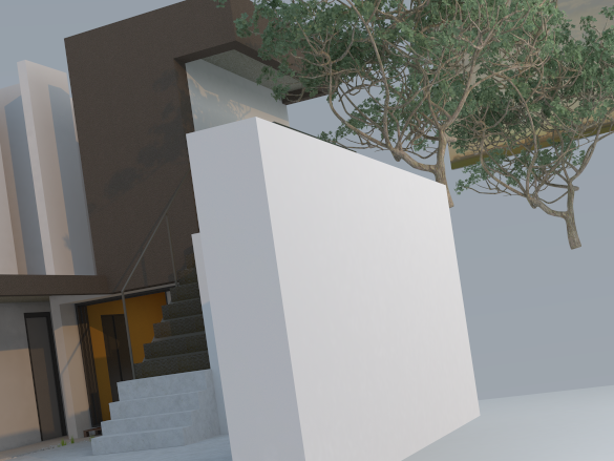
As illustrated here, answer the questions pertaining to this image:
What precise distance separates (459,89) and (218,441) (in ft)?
29.1

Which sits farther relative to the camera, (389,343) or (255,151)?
(389,343)

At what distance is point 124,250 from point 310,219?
25.4 feet

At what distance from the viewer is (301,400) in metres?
5.47

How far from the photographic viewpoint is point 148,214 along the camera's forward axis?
43.3 feet

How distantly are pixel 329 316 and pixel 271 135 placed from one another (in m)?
1.24

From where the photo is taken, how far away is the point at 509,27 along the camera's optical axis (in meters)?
12.1

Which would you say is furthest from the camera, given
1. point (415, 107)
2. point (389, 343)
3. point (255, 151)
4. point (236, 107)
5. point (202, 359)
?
point (236, 107)

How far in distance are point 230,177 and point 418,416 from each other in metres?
2.85

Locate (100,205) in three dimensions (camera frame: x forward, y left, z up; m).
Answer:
(13.54, 2.96, 0.35)

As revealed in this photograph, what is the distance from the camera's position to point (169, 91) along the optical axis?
13.2m

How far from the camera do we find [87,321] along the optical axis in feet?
48.0

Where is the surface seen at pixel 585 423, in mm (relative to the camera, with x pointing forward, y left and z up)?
(12116, -3732, -2583)

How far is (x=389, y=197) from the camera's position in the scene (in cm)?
769

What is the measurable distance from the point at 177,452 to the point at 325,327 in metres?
3.55

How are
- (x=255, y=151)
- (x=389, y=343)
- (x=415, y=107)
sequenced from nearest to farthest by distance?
(x=255, y=151) → (x=389, y=343) → (x=415, y=107)

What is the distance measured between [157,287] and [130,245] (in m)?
0.77

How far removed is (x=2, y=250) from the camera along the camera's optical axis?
1447cm

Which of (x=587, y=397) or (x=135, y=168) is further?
(x=587, y=397)

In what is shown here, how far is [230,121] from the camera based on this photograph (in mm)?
14383

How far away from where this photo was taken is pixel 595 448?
992 centimetres

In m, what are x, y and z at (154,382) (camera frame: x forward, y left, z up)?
(10.34, 1.70, -1.70)

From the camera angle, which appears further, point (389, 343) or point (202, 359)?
point (202, 359)
